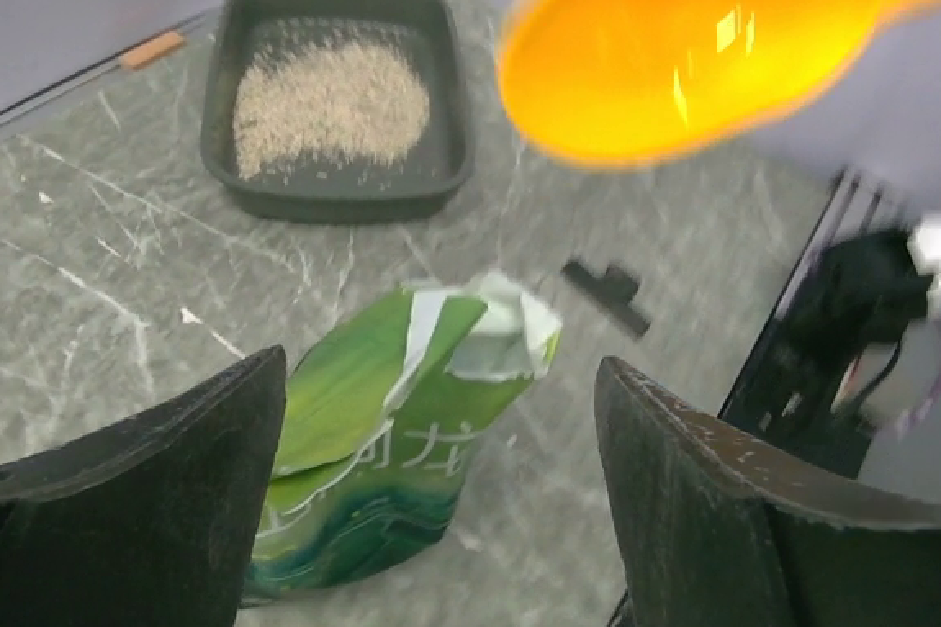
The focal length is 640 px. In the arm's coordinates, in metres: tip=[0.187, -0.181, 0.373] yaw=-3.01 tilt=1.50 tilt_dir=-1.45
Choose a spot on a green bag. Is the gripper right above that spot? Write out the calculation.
Green bag: at (393, 398)
Where the gripper would land: (390, 617)
Gap right in the picture ≈ -0.009 m
Gap up in the picture ≈ 0.028 m
Picture right, in the arm's axes = (cos(yaw), sin(yaw)) = (cos(-3.01), sin(-3.01)) = (-0.991, -0.131)
Picture up, in the arm's axes = (-sin(yaw), cos(yaw)) = (0.131, -0.991)
Move = gap right × picture right + gap up × picture up = -0.009 × (-0.991, -0.131) + 0.028 × (0.131, -0.991) = (0.013, -0.027) m
Goal = tip + move = (0.187, -0.181) + (0.013, -0.027) = (0.200, -0.208) m
Distance to move = √(0.013² + (-0.027)²) = 0.030 m
Lined up (within 0.02 m)? 0.030 ≥ 0.02, so no
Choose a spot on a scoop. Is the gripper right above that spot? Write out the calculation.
Scoop: at (694, 22)
Where the gripper would land: (390, 617)
Gap right in the picture ≈ 0.066 m
Gap up in the picture ≈ 0.097 m
Picture right, in the arm's axes = (cos(yaw), sin(yaw)) = (cos(-3.01), sin(-3.01)) = (-0.991, -0.131)
Picture up, in the arm's axes = (-sin(yaw), cos(yaw)) = (0.131, -0.991)
Move = gap right × picture right + gap up × picture up = 0.066 × (-0.991, -0.131) + 0.097 × (0.131, -0.991) = (-0.053, -0.105) m
Goal = tip + move = (0.187, -0.181) + (-0.053, -0.105) = (0.134, -0.286) m
Distance to move = √((-0.053)² + (-0.105)²) = 0.118 m
Lined up (within 0.02 m)? 0.118 ≥ 0.02, so no
